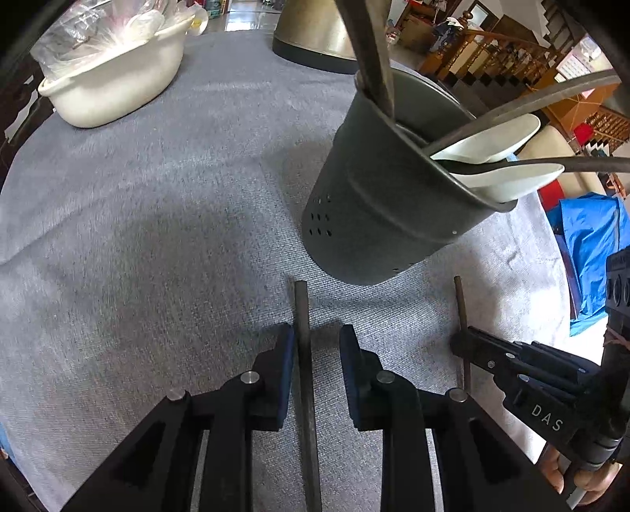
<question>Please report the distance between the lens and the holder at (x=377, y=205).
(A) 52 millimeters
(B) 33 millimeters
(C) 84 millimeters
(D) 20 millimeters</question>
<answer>C</answer>
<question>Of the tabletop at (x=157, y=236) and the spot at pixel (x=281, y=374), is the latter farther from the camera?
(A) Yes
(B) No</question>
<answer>B</answer>
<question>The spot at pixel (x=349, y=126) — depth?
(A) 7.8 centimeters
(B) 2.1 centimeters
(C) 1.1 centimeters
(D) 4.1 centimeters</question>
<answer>A</answer>
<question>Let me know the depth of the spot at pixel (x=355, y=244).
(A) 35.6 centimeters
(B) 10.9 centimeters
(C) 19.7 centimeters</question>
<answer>B</answer>
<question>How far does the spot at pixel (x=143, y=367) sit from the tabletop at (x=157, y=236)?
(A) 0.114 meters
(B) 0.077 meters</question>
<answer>B</answer>
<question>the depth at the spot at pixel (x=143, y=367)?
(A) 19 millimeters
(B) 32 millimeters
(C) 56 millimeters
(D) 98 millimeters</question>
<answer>D</answer>
